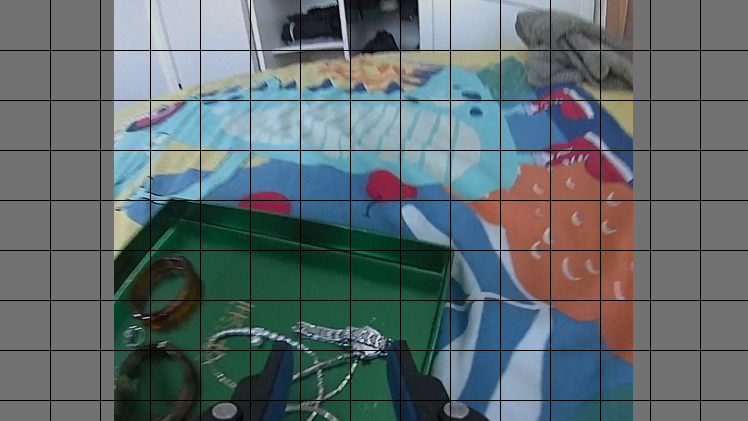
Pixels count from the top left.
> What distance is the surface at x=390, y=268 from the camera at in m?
around 0.264 m
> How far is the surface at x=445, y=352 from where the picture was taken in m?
around 0.194 m
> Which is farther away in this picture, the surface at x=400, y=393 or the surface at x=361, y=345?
the surface at x=361, y=345
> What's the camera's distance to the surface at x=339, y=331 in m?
around 0.215 m
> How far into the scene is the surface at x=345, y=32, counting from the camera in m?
around 1.287 m
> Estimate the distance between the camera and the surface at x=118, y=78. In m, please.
around 1.546 m
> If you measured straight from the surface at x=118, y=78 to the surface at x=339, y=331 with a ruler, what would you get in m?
around 2.340 m
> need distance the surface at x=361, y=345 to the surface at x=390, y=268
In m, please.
around 0.076 m
